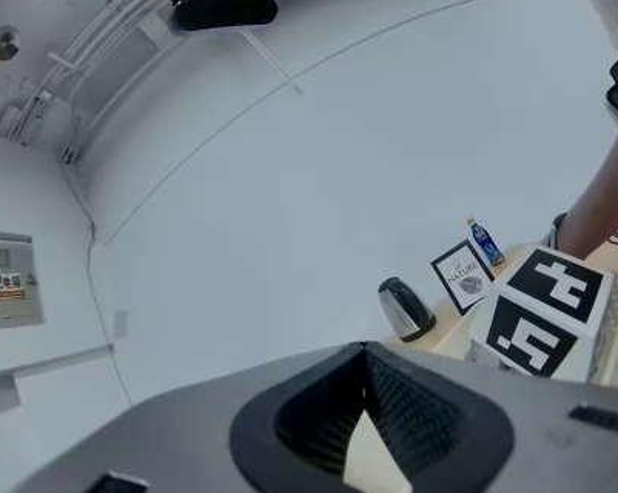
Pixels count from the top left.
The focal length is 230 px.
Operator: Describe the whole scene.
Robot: A grey gripper with black textured jaws fills the bottom of a tilted, wide-angle view of a room with white walls and pipes near the ceiling. At the right, a light-coloured table holds a silver and black kettle, a framed print, a blue bottle and a white block with black-and-white square markers. Someone's arm reaches in from the right edge.
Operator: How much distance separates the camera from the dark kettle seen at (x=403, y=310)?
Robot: Estimated at 0.712 meters.
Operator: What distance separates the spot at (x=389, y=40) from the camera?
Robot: Roughly 0.961 meters.
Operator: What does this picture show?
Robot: It is a tilted wide-angle view past a gripper's dark jaws, showing a white wall and a table with a kettle, a framed print, a blue bottle and a white block with black-and-white markers.
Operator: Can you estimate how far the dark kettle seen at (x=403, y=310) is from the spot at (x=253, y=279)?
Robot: They're about 0.679 meters apart.
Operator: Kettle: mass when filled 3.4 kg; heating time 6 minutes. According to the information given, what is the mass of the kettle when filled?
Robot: 3.4 kg
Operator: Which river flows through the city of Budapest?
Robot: The Danube flows through Budapest.
